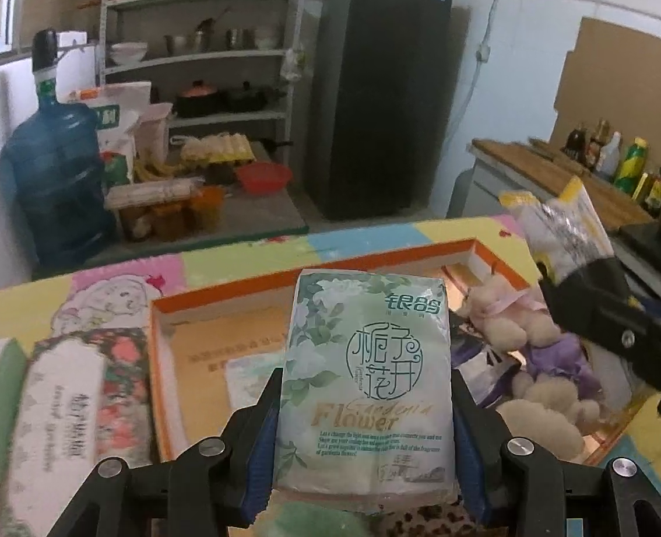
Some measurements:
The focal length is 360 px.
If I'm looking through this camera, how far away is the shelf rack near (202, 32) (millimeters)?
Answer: 1496 mm
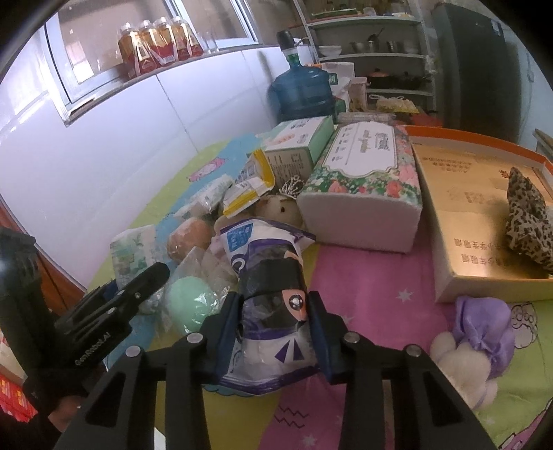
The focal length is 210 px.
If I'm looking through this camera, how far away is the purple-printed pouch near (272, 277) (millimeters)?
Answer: 114 mm
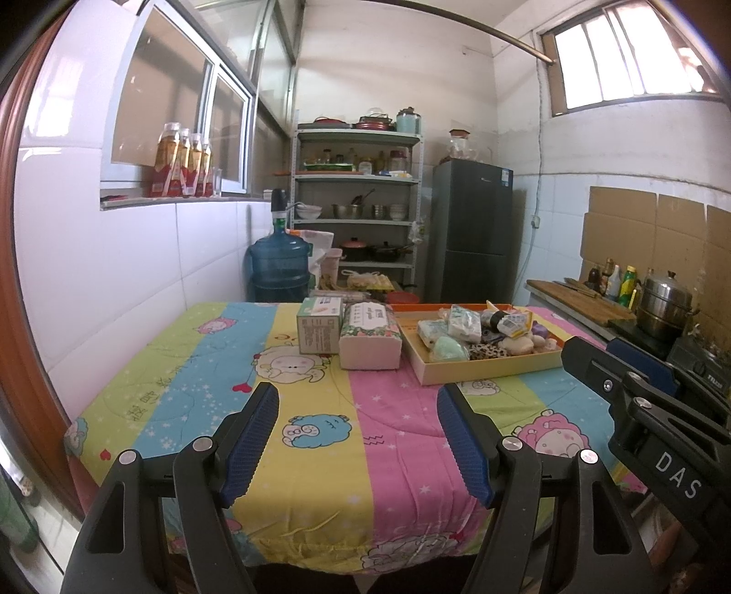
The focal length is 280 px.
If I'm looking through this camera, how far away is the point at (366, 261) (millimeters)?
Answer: 2262 mm
